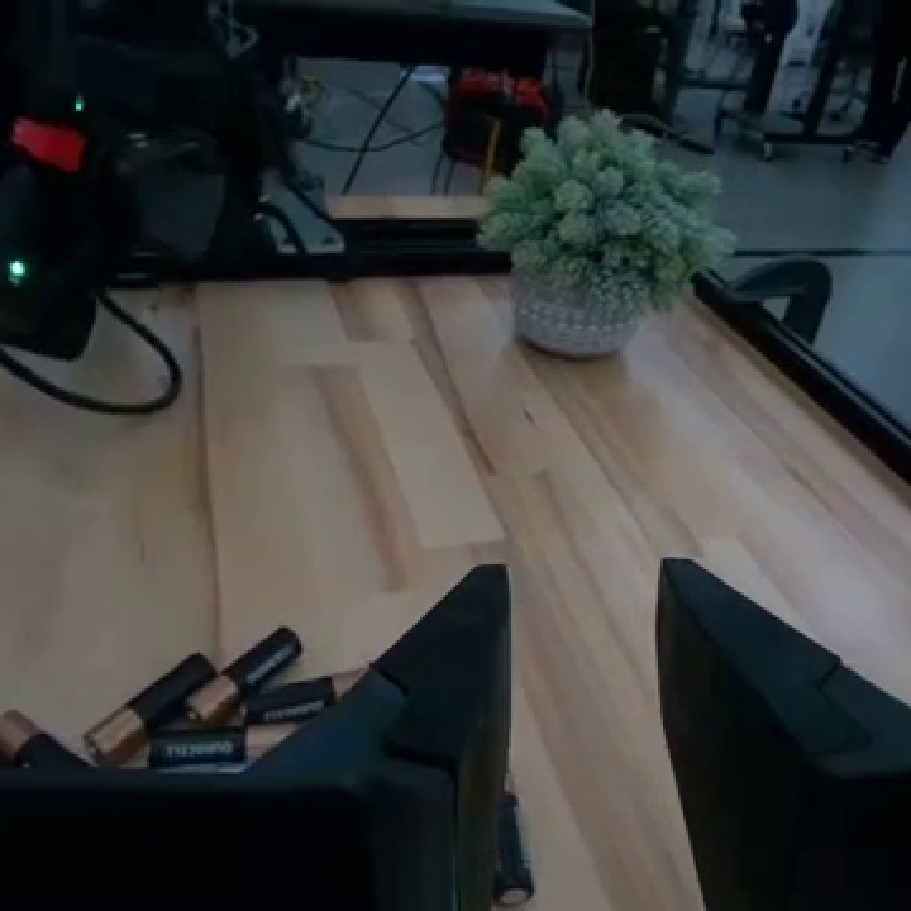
If you extend the line from the black-and-copper battery at (x=297, y=699) through the copper-topped battery at (x=16, y=737) beyond the copper-topped battery at (x=16, y=737), does it keep heading left or right horizontally?
Left
Seen from the camera, does reaching the black-and-copper battery at (x=297, y=699) from its right put the hand between the copper-topped battery at (x=16, y=737) and the black-and-copper battery at (x=297, y=699)?
No
If I widen the canvas only on the side opposite where the Duracell battery at (x=117, y=735) lies relative to the gripper, do I extend the left or right edge?
Right
Would the Duracell battery at (x=117, y=735) survive a crop that discards the right half of the image?
Yes
